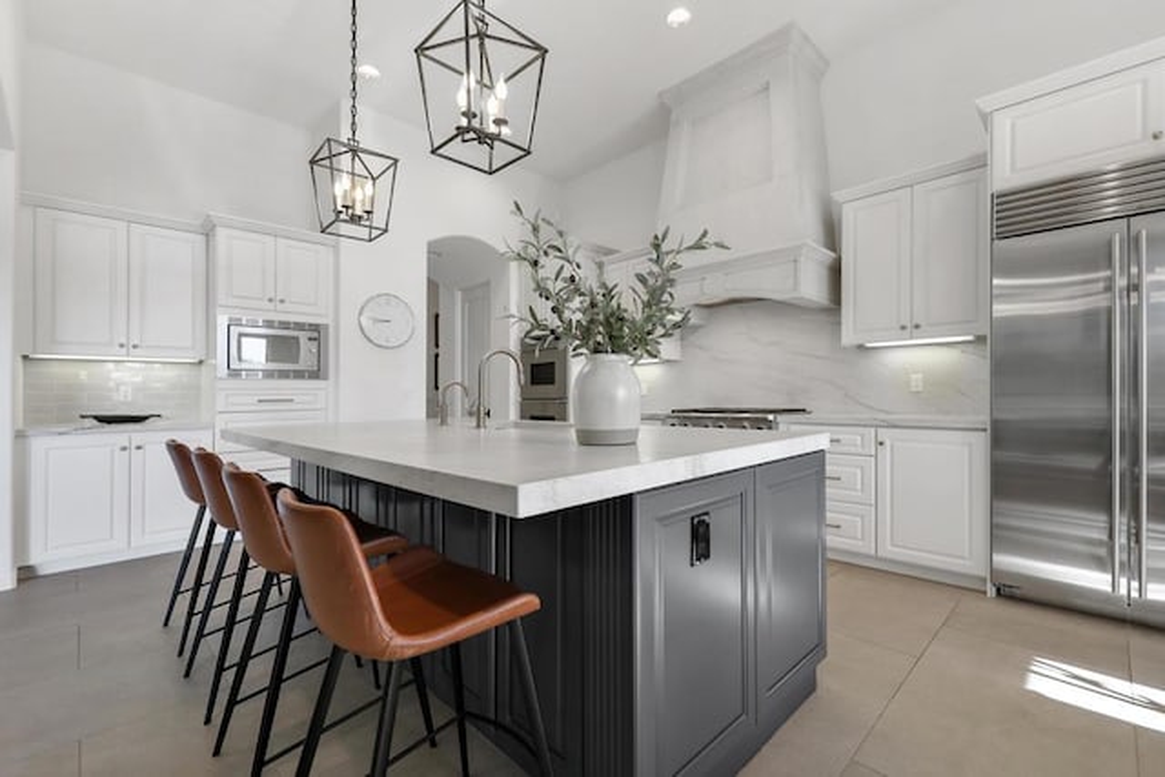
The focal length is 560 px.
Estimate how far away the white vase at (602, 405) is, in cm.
159.8
